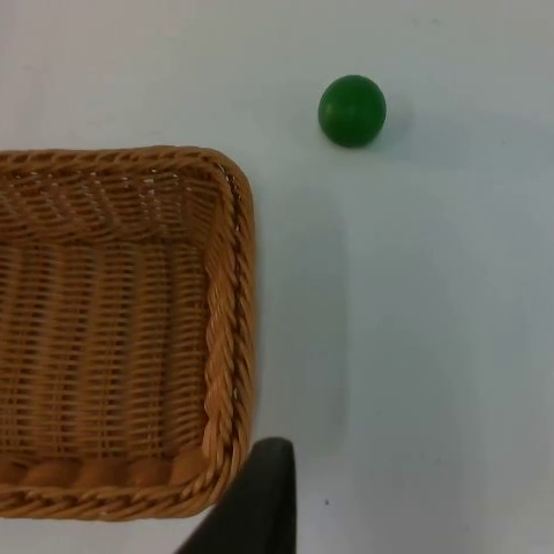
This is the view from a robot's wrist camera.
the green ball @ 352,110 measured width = 4.2 cm
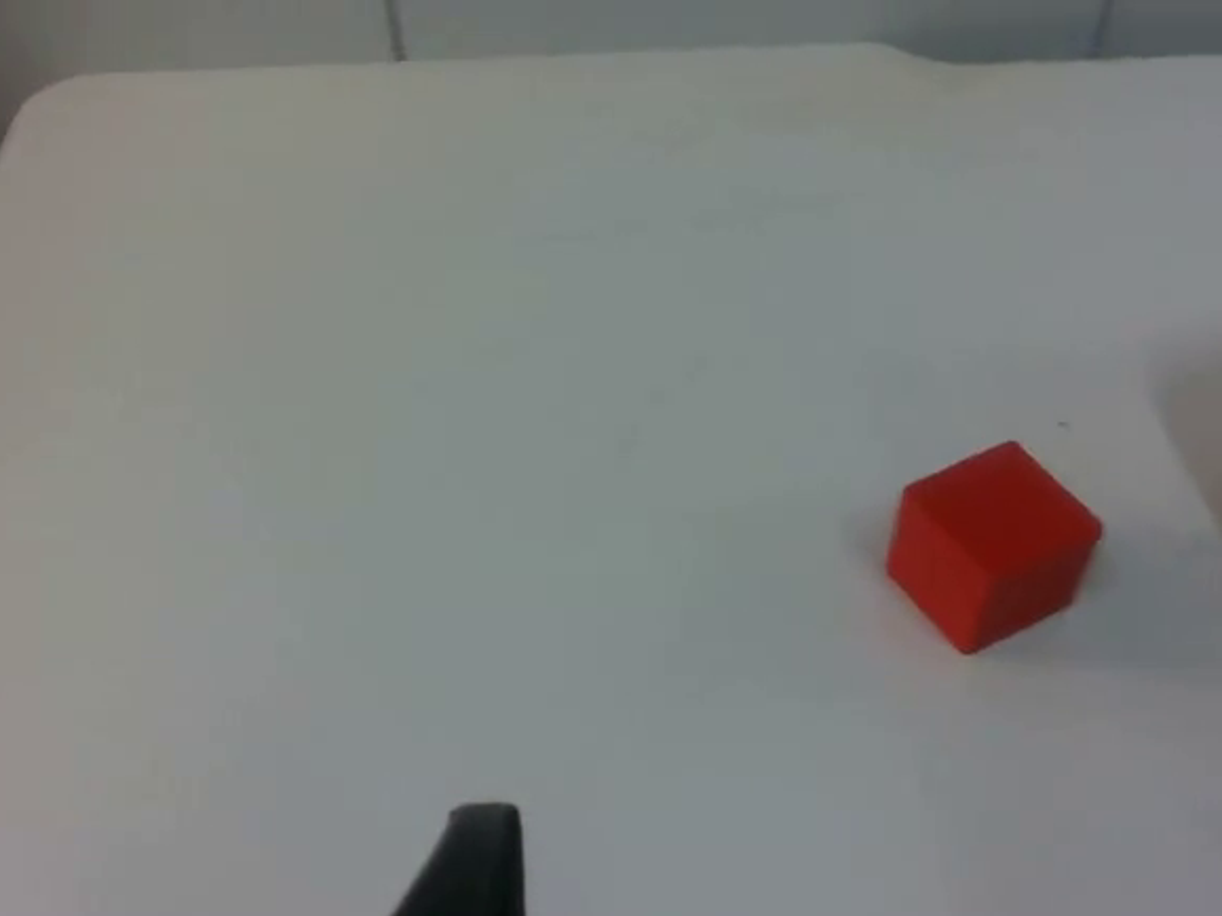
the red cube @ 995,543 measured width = 7.0 cm
